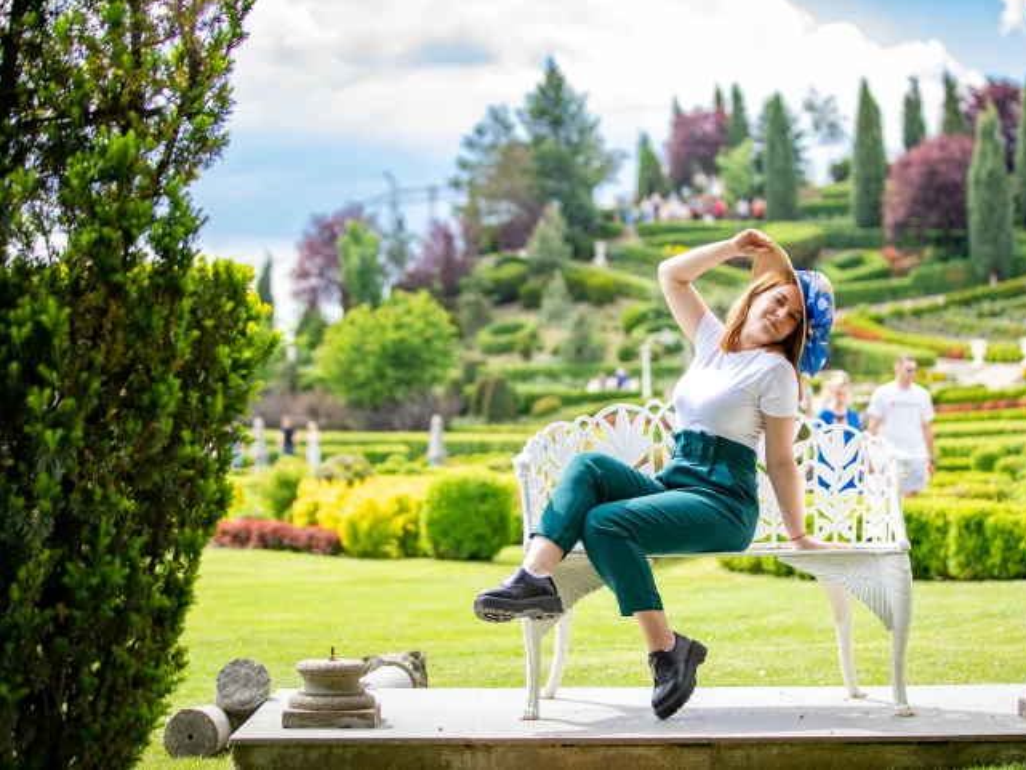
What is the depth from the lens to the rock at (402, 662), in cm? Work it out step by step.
Opposite edges: (364, 673), (428, 673)
Real size parallel to the image plane: about 24.4 cm
Size in the image = 428 - 364 = 64 px
Focal length: about 1390 px
Depth = focal length * real size / size in the image = 1390 * 24.4 / 64 = 529.9 cm
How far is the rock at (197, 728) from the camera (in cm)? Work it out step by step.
Opposite edges: (163, 731), (232, 731)
Real size parallel to the image plane: about 22.3 cm
Size in the image = 232 - 163 = 69 px
Depth = focal length * real size / size in the image = 1390 * 22.3 / 69 = 449.2 cm
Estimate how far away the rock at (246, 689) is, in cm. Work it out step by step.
Opposite edges: (215, 704), (265, 667)
Real size parallel to the image plane: about 20.8 cm
Size in the image = sqrt((265 - 215)^2 + (704 - 667)^2) = 62 px
Depth = focal length * real size / size in the image = 1390 * 20.8 / 62 = 466.3 cm
